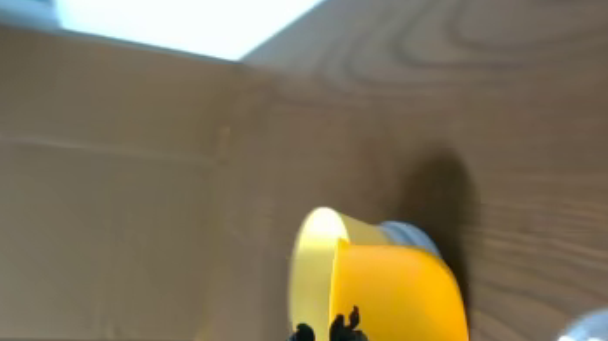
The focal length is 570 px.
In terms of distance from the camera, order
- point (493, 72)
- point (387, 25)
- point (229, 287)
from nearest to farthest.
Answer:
point (493, 72) → point (387, 25) → point (229, 287)

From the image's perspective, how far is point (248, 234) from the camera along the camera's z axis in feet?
3.127

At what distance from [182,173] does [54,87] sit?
298 millimetres

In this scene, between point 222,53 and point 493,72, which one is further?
point 222,53

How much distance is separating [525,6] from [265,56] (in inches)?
25.96

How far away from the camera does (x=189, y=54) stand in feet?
3.918

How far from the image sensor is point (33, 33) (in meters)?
1.096

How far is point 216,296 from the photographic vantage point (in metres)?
1.116

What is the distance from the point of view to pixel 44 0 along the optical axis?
1.033 metres

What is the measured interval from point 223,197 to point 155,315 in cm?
29.2

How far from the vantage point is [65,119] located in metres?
1.116

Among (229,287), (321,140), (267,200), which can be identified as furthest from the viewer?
(229,287)

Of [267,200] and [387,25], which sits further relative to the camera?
[267,200]

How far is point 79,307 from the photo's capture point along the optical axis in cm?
113.2

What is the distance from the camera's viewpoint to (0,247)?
42.60 inches

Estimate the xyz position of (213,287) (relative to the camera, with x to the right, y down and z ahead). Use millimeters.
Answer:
(-183, 238, 1142)

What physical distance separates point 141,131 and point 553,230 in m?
0.970

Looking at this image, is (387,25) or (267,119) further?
(267,119)

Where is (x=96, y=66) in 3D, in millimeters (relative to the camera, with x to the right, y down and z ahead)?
(-414, -207, 1135)

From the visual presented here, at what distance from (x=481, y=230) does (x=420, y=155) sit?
0.344ft

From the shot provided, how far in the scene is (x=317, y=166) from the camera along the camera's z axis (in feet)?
2.288

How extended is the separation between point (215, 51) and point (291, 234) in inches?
21.45

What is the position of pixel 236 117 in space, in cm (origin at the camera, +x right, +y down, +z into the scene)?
(-13.6, -10.6, 113.9)
